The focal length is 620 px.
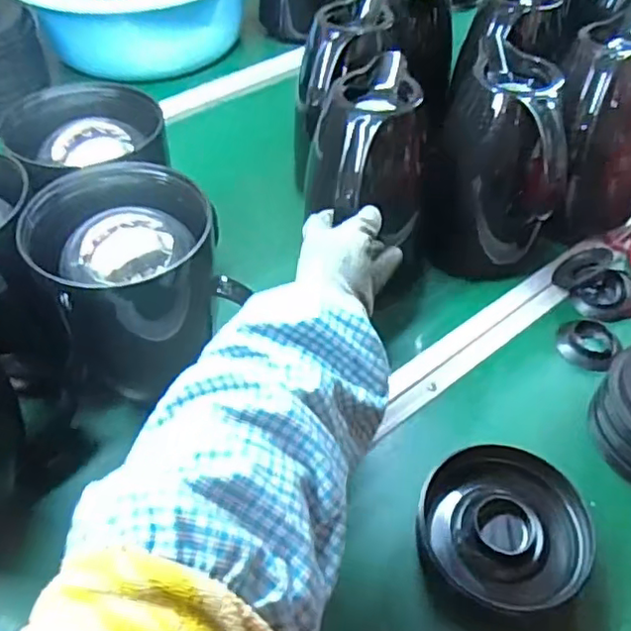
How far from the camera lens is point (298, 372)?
335mm

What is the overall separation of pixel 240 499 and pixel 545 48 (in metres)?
0.623

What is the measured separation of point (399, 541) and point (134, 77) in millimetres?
805

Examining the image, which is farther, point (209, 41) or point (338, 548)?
point (209, 41)

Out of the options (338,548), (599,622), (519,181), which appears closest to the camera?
(338,548)

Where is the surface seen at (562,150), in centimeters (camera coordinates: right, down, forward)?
(20.6, -13.8, 51.3)

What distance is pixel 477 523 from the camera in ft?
1.479

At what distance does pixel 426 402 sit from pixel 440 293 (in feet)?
0.521

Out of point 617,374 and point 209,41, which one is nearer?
point 617,374

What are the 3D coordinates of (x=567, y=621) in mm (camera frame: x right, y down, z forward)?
(178, 217, 431)

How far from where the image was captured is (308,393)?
323 millimetres

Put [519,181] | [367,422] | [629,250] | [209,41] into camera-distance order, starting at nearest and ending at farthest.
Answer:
[367,422] < [519,181] < [629,250] < [209,41]

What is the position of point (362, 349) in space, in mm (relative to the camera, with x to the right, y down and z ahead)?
(29, 21, 378)

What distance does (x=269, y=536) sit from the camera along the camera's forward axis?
0.267 m

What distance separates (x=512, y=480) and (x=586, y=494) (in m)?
0.076

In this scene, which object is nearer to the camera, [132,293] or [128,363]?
[132,293]

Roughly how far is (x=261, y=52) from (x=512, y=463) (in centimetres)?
84.1

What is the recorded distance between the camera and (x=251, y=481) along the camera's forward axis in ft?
0.871

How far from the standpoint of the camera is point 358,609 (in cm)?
43.7

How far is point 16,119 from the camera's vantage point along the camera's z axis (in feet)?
1.737

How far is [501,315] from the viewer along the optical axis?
61.8 centimetres

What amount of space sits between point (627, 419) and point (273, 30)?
829 millimetres

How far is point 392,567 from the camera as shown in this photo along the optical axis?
457 millimetres
